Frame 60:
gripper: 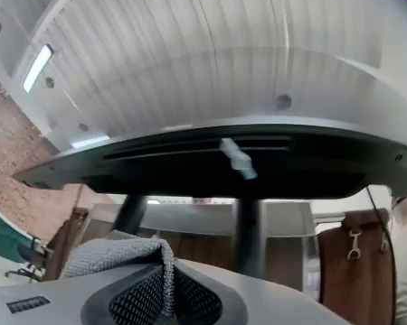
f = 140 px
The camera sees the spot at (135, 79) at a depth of 1.97 m.
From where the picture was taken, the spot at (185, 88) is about 2.15 m away.
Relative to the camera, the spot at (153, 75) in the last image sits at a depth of 1.96 m.
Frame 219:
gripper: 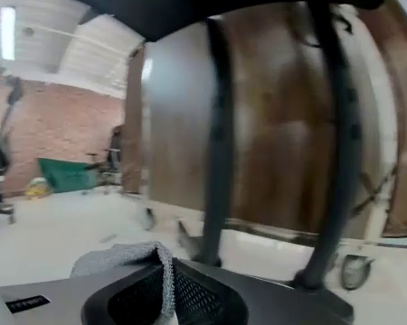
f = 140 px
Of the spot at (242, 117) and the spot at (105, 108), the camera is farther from the spot at (105, 108).
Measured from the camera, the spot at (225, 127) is 0.20 m away.
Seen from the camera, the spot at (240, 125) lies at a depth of 0.35 m.
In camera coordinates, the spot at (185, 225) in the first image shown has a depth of 0.33 m.
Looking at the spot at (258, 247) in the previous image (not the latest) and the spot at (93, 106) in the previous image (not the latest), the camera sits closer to the spot at (258, 247) in the previous image (not the latest).
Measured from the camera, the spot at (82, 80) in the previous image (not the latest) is 1.80 m away.
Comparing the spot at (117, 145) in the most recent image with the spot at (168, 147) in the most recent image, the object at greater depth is the spot at (117, 145) in the most recent image.
